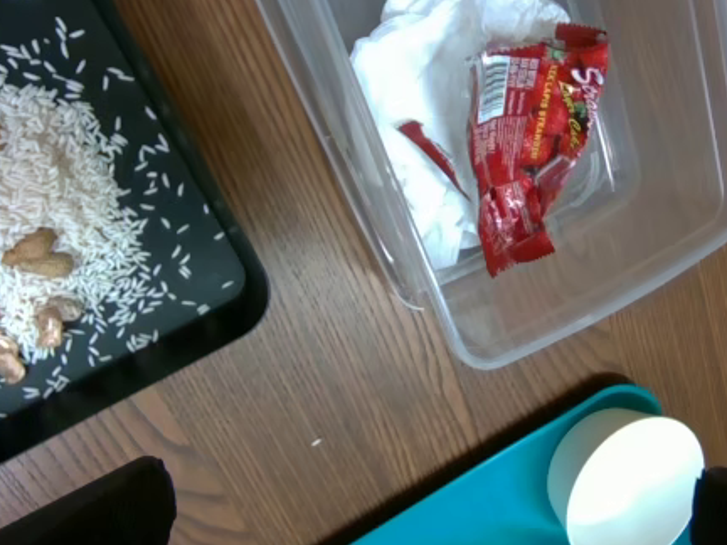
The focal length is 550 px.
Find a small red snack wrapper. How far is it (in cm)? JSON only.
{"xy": [539, 81], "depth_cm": 26.7}
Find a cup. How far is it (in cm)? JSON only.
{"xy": [628, 463], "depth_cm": 37.9}
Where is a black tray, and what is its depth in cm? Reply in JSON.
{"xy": [0, 419], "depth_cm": 27.4}
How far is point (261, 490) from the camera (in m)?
0.34
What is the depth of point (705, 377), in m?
0.45
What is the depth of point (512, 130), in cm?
27.8
